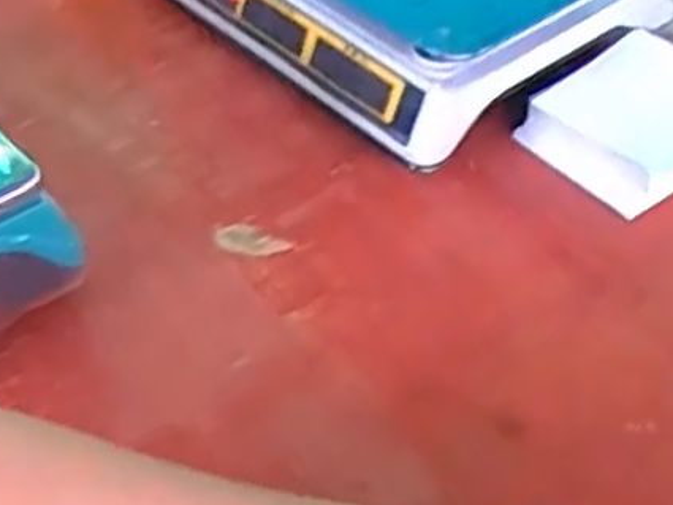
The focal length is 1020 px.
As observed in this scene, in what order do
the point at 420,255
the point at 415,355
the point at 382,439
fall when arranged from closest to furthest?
1. the point at 382,439
2. the point at 415,355
3. the point at 420,255

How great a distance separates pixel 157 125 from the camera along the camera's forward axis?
2.399 ft

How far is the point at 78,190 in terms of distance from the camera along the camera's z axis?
669mm

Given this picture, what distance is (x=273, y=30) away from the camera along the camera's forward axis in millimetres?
760

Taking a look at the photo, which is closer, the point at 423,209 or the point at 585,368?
the point at 585,368

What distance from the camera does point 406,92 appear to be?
2.233 feet

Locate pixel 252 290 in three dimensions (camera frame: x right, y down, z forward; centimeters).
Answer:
(-5.2, 2.3, 63.2)

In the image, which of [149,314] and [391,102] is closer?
[149,314]

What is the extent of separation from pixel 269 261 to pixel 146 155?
5.19 inches

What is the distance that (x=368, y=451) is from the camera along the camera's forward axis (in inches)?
20.96

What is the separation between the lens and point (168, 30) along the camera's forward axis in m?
0.811

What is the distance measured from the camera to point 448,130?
693 mm

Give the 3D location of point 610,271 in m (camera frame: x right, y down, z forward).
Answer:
(0.178, 0.012, 0.671)

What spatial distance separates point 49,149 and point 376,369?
29.4 cm

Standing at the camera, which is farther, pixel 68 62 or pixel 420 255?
pixel 68 62

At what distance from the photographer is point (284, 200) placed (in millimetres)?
695

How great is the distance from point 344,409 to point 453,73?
0.808 feet

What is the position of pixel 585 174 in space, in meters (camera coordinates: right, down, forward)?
(0.175, -0.055, 0.725)

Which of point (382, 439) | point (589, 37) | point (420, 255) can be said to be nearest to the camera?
point (382, 439)

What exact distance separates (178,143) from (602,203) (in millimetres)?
300

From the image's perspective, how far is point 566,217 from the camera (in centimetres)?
70.6

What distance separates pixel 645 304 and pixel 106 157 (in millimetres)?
373

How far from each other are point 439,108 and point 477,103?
27mm
